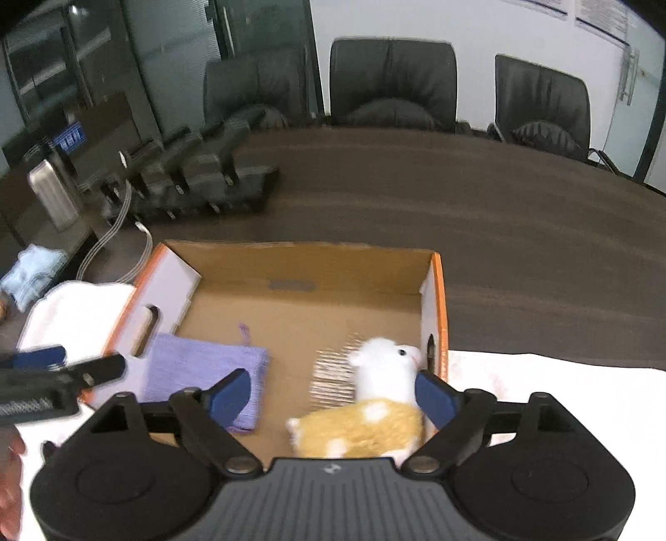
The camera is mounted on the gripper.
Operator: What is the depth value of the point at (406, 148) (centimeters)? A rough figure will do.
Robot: Depth: 59 centimeters.
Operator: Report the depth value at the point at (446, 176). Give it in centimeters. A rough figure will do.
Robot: The camera is 51 centimeters from the point at (446, 176).
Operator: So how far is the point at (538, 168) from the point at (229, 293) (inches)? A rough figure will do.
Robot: About 26 inches, straight-line.
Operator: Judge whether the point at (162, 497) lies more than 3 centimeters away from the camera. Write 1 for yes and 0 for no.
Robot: 1
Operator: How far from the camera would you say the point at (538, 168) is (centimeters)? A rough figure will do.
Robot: It's about 53 centimeters away.
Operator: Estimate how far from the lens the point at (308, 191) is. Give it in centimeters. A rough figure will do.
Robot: Roughly 51 centimeters from the viewpoint.
